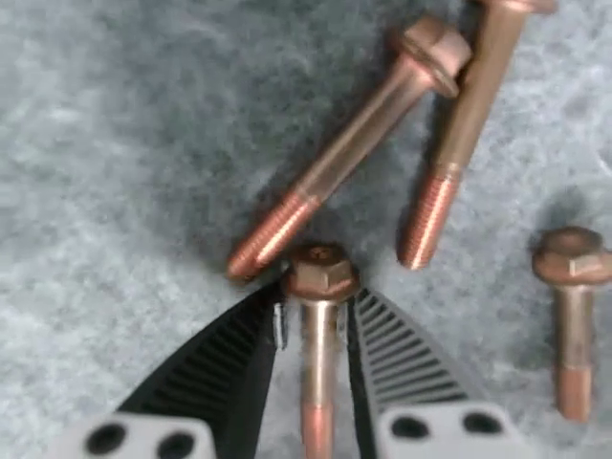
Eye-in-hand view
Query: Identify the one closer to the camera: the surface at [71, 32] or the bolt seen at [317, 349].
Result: surface at [71, 32]
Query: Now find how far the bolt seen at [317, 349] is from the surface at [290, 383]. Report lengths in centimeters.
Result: 2.5
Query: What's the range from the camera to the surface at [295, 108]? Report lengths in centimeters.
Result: 10.2
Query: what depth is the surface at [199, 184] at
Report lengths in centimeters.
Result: 10.4
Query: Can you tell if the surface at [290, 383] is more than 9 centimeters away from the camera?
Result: Yep
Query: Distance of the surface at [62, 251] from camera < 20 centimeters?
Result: Yep
